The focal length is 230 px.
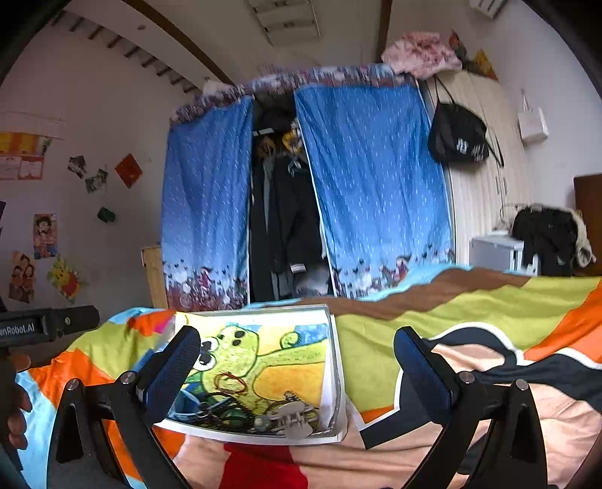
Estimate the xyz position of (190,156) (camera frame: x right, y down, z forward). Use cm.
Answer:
(-63.0, -62.2, 115.6)

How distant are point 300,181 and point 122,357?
110.6 centimetres

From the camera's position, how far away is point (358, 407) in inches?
11.21

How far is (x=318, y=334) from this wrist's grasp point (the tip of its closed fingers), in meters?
0.295

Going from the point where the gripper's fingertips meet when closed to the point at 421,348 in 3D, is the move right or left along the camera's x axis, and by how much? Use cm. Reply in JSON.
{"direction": "right", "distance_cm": 5.0}

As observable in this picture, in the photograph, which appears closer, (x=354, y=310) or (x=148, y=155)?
(x=354, y=310)

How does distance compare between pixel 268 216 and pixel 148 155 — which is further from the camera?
pixel 148 155

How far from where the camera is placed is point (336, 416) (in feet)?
0.790

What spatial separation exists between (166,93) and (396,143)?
3.354m

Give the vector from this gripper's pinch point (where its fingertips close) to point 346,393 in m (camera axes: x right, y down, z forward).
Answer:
(0.074, 0.164, 0.177)

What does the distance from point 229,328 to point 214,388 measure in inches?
5.85

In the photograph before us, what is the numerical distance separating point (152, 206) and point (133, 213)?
309 mm

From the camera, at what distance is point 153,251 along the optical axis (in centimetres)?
149.1

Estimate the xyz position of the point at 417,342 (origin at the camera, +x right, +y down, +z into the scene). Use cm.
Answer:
(5.2, 3.5, 8.6)

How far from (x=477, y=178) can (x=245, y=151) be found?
4.111 feet

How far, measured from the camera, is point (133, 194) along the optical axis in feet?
6.614

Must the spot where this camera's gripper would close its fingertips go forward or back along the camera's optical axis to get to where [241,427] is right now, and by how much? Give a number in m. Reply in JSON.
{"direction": "forward", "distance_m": 0.127}

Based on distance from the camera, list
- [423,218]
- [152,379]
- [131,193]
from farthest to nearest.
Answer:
1. [131,193]
2. [423,218]
3. [152,379]

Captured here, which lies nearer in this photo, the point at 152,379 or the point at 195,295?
the point at 152,379

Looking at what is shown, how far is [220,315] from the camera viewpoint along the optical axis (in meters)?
0.468

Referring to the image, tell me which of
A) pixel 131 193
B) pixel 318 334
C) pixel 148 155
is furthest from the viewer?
pixel 148 155

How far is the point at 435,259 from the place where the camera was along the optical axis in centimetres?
93.9

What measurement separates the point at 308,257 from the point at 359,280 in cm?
31.5

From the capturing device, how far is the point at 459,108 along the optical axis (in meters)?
0.772

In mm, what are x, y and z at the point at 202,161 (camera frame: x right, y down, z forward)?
(-534, -566, 1141)

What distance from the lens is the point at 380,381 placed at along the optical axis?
0.304m

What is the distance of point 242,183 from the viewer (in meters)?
1.101
